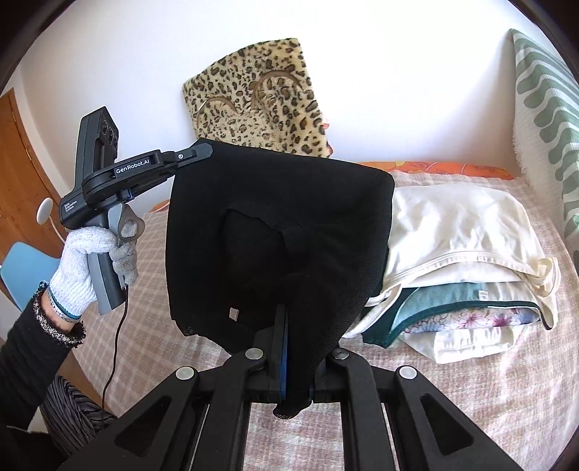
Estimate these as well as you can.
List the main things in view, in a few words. Gripper, black cloth, folded fabrics, spotted bag, gloved hand, curtain
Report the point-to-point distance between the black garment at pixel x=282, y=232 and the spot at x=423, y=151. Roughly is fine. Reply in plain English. 0.53 m or so.
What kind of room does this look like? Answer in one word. Bedroom
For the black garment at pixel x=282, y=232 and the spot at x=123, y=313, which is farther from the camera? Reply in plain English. Probably the spot at x=123, y=313.
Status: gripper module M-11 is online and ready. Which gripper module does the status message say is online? The status message says module M-11 is online.
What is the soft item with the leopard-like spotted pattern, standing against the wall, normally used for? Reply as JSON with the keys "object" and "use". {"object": "spotted bag", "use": "carrying things"}
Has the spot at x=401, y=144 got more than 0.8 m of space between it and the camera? no
